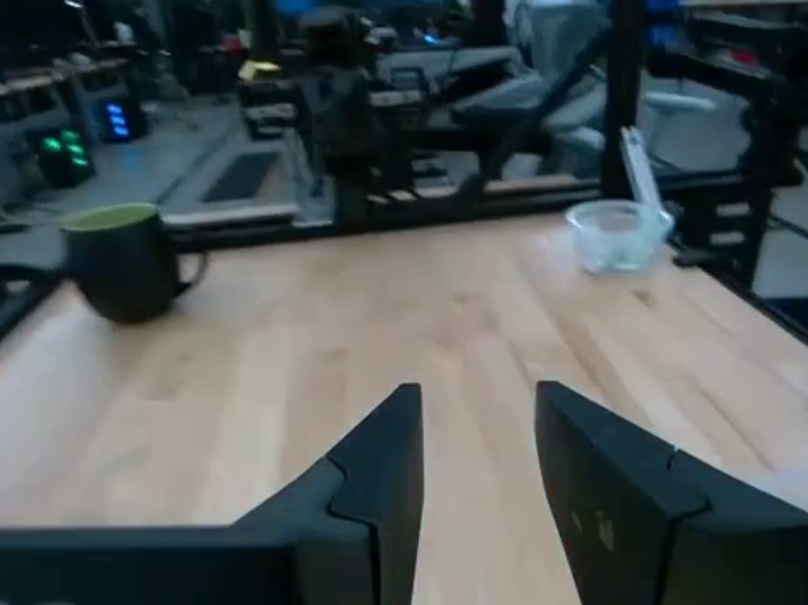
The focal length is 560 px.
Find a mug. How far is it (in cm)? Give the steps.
Location: (121, 247)
Endpoints: (86, 210), (171, 305)
Size in the image = √((171 - 86)² + (305 - 210)²) = 127 px
Real size ≈ 12.6 cm
Distance = focal length · real size / size in the image = 560 · 12.6 / 127 = 55.6 cm
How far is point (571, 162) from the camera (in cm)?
110.5
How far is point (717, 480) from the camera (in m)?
0.066
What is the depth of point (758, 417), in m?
0.384
